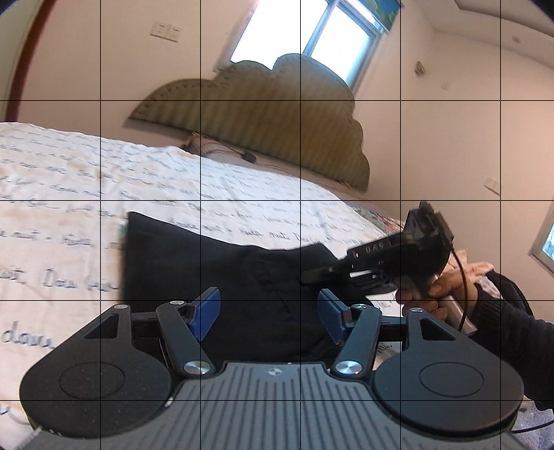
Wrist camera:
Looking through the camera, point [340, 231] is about 68.0 centimeters away.
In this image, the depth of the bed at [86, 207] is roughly 29.3 centimeters.
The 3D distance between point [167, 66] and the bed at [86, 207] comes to 133.2 centimeters.
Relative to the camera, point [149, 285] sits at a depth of 22.1 centimeters.
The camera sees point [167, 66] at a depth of 118.2 centimeters.
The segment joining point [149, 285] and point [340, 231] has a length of 55.1 centimeters.
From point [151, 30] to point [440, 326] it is 168.6 centimeters.
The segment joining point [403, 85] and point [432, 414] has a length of 289.8 centimeters.
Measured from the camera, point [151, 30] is 101.1 centimeters away.
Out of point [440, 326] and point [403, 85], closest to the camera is point [440, 326].
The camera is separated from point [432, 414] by 3.8 centimeters.
